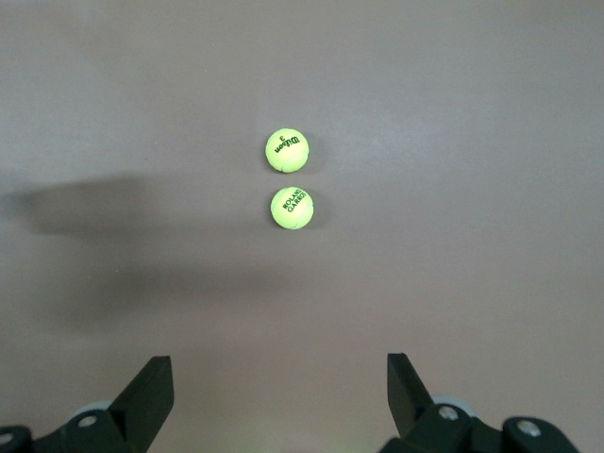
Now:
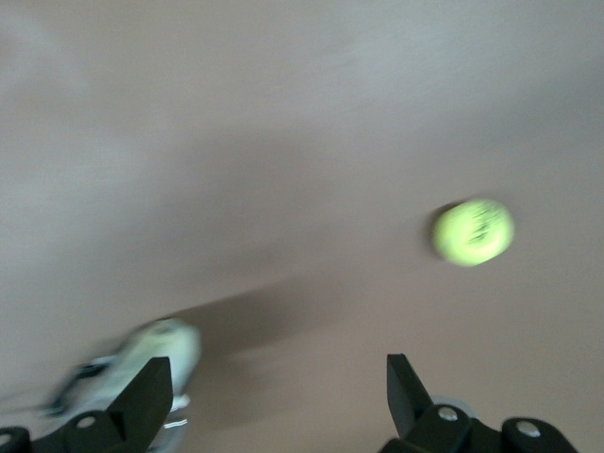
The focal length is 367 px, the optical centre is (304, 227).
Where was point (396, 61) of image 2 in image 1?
[283, 83]
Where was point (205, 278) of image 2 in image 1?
[111, 175]
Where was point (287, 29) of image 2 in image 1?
[224, 38]
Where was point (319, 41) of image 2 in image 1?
[241, 52]
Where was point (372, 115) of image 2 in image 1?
[258, 109]
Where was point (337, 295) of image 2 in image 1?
[196, 224]
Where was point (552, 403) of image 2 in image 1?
[326, 374]
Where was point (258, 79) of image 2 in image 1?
[196, 59]
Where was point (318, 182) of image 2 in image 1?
[210, 138]
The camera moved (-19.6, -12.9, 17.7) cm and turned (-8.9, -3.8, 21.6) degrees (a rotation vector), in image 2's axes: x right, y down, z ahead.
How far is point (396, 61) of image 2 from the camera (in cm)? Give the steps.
In image 1: (283, 83)
Lens distortion: small
Without the rotation = (283, 83) rotated by (8.9, 3.8, -21.6) degrees = (240, 30)
Shift in x = 240 - 396 = -156 px
Pixels from centre = 240 - 304 = -64 px
Depth = (focal length · move right - pixels from centre · move ahead) / shift = (367 · (-19.6) - (-64) · 17.7) / (-156) = (-7193.2 - (-1132.8)) / (-156) = -6060.4 / (-156) = 38.8 cm
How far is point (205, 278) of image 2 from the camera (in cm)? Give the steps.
In image 1: (111, 175)
Lens distortion: small
Without the rotation = (111, 175) rotated by (8.9, 3.8, -21.6) degrees = (121, 190)
Shift in y = 190 - 278 = -88 px
Pixels from centre = 190 - 227 = -37 px
Depth = (focal length · move down - pixels from centre · move ahead) / shift = (367 · (-12.9) - (-37) · 17.7) / (-88) = (-4734.3 - (-654.9)) / (-88) = -4079.4 / (-88) = 46.4 cm
